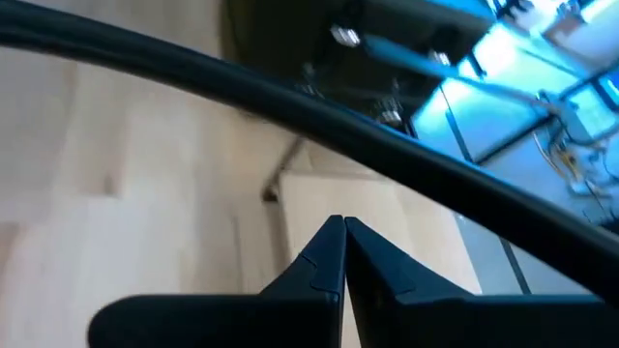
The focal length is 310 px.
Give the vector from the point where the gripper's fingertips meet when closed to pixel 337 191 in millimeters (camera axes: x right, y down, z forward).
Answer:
(11, -4, 178)

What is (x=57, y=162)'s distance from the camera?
0.239m

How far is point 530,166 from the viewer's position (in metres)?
2.308

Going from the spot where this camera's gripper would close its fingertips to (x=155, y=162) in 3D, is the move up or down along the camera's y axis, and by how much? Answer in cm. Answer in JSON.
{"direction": "up", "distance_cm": 3.0}

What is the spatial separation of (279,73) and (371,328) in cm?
26.1

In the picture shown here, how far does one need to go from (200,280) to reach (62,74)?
218 millimetres

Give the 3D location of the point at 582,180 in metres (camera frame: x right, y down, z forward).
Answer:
(2.062, 0.032, 2.382)

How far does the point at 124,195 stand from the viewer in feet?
0.821

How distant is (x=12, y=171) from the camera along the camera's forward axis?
22.4 centimetres

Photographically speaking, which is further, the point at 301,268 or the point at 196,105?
the point at 196,105

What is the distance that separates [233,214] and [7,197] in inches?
6.18

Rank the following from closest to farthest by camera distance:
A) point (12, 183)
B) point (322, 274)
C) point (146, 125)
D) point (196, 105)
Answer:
point (322, 274)
point (12, 183)
point (146, 125)
point (196, 105)

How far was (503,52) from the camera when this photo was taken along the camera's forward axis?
3088 mm

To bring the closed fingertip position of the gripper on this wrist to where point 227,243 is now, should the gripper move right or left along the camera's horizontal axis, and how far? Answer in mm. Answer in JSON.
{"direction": "left", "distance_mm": 84}

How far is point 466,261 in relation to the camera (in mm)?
321

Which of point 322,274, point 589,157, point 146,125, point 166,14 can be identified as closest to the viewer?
point 322,274

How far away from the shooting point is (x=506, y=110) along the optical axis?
2587 mm

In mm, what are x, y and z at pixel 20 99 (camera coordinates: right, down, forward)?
(-234, -62, 249)

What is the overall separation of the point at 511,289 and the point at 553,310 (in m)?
1.995

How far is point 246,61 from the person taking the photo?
0.289 m

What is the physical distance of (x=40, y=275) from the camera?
20.5cm

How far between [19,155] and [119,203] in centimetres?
7.6

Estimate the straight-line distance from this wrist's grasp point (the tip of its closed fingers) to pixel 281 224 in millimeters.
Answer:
153

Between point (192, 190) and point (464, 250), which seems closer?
point (192, 190)

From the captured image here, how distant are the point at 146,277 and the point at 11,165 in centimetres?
12.6

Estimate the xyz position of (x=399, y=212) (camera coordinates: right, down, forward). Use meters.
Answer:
(0.085, 0.036, 0.311)

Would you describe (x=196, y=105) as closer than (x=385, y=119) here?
Yes
